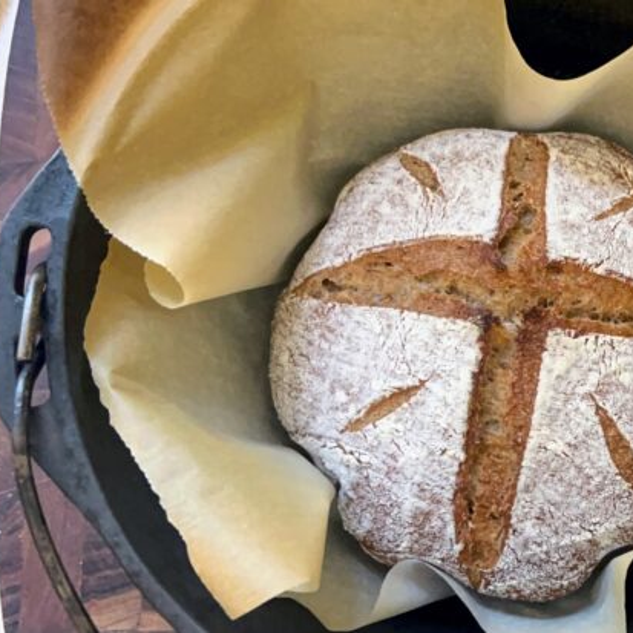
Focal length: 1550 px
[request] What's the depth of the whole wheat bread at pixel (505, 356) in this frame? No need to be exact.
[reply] Its depth is about 65 cm.
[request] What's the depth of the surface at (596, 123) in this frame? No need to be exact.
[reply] Its depth is about 71 cm.
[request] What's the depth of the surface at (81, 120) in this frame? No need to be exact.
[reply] Its depth is about 60 cm.
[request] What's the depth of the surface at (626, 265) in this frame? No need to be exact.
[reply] Its depth is about 67 cm.
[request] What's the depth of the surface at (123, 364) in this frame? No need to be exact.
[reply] Its depth is about 63 cm.
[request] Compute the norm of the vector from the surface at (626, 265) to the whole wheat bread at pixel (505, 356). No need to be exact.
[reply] It comes to 7 cm.
